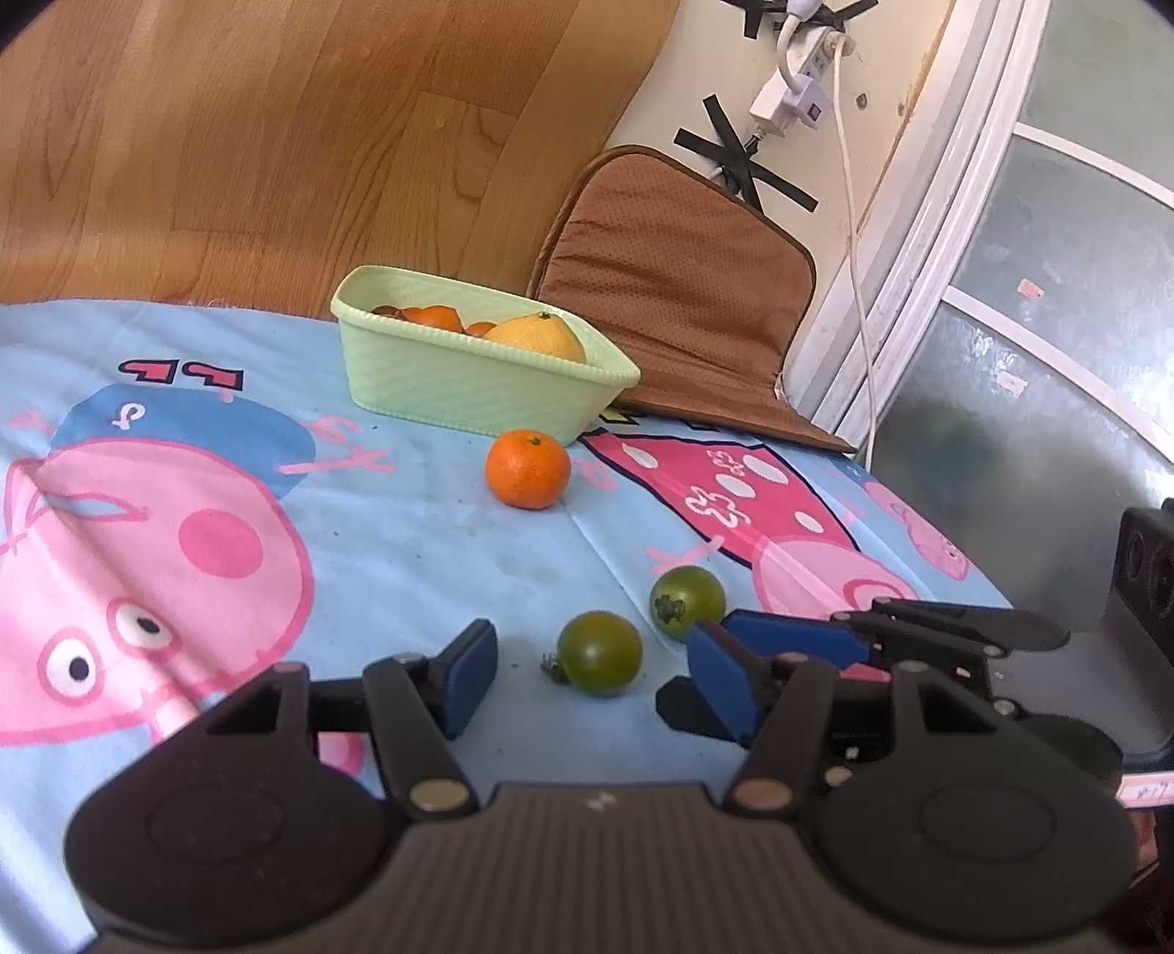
**Question:** How far away does the green tomato sit from the point where this was shot? A rough figure will do.
**Answer:** About 6in.

**Question:** How broad is the green tomato? A rough figure will do.
**Answer:** About 1in.

**Question:** I'd like to know the distance between the green tomato at x=600, y=652 and the white power strip at x=804, y=74. A rough figure will do.
**Answer:** About 24in.

